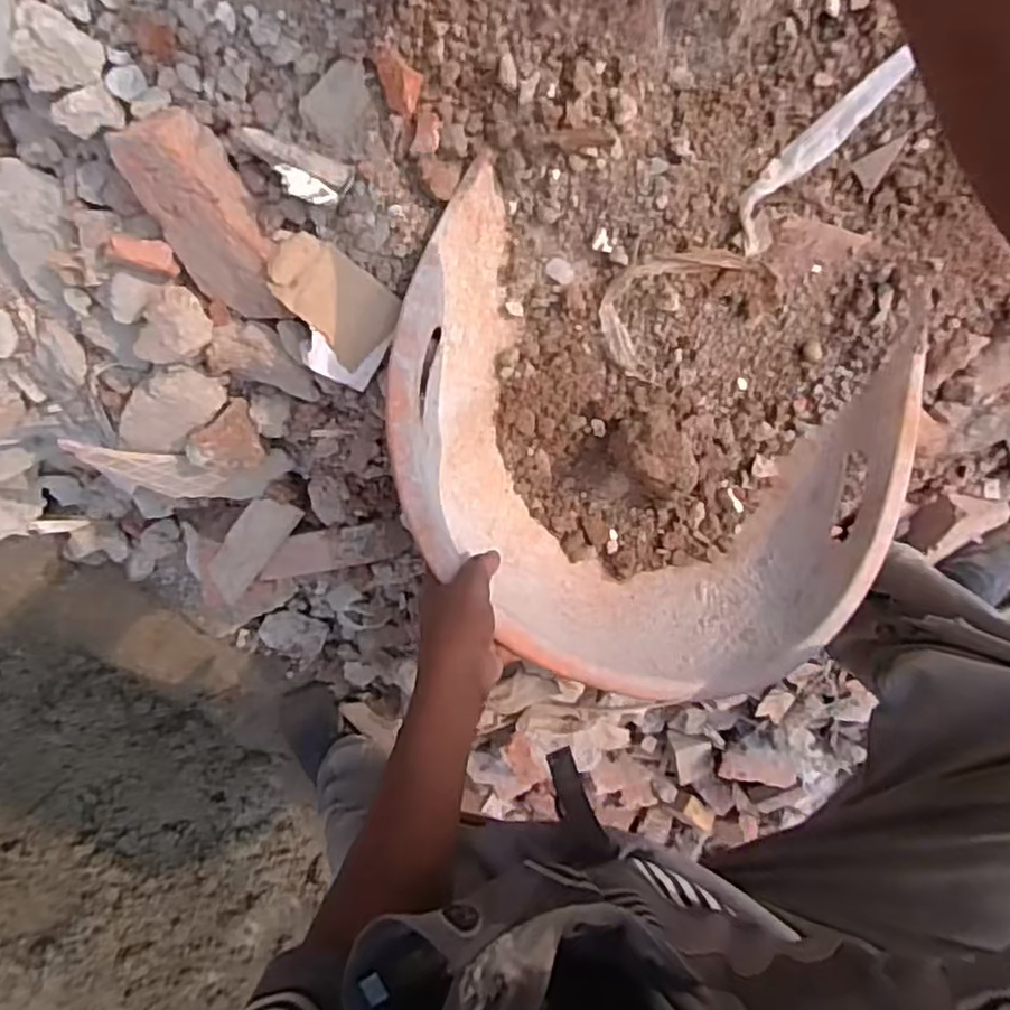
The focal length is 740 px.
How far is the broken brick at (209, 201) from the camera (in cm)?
54.7
